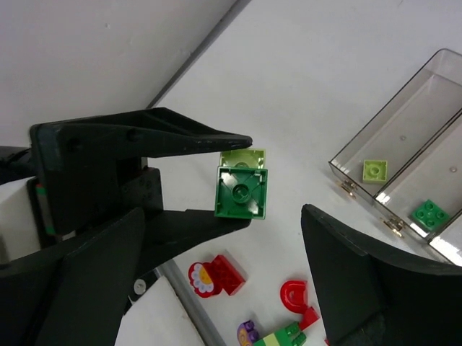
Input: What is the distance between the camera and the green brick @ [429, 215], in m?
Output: 0.378 m or so.
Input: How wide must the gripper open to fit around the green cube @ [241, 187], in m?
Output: Best guess: 0.035 m.
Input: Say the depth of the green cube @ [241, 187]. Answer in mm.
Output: It's 199 mm away.
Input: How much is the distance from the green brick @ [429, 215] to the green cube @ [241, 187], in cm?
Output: Around 31.6 cm.
